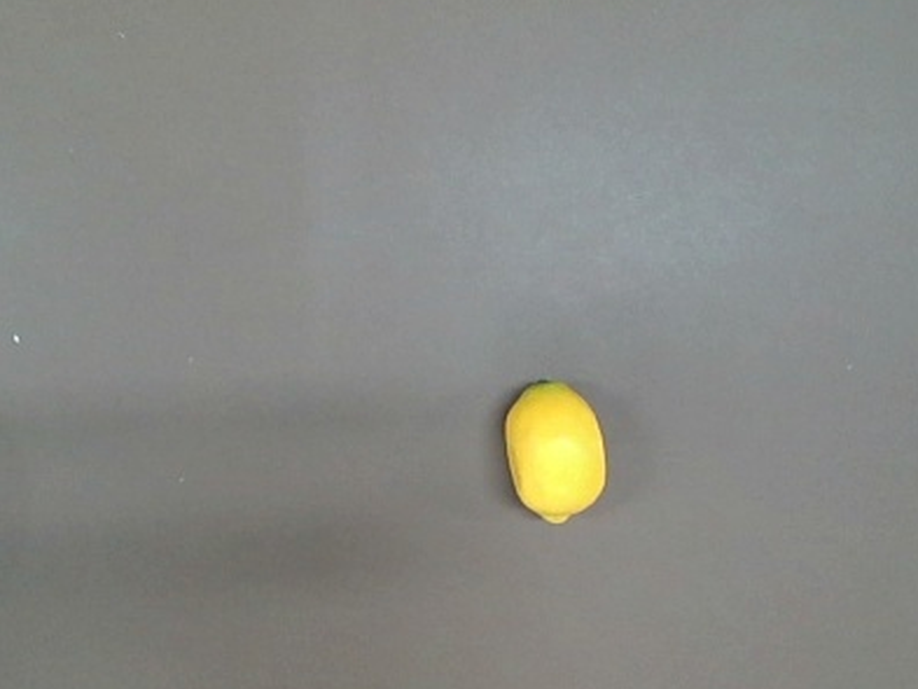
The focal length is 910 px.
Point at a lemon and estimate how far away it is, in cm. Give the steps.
Pixel: (552, 433)
Edges: (541, 381), (568, 516)
Span in pixels = sqrt((568 - 541)^2 + (516 - 381)^2) = 138 px
True span: about 8.6 cm
Depth = focal length * true span / span in pixels = 910 * 8.6 / 138 = 56.7 cm
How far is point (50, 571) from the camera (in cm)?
62.9
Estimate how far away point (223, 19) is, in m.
0.57
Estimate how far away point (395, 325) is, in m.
0.60
